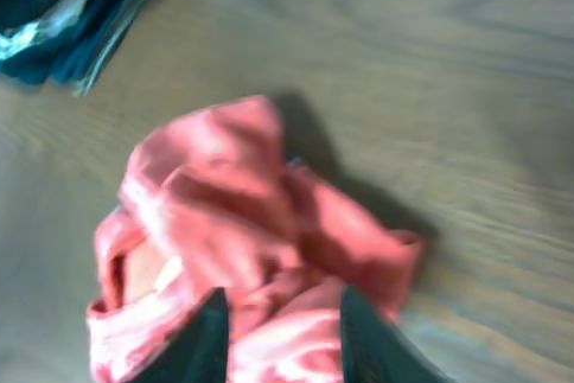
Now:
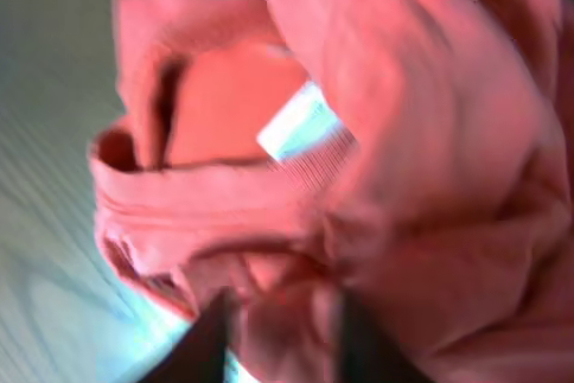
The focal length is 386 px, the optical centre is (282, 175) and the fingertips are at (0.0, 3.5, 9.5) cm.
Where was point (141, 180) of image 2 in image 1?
[110, 317]
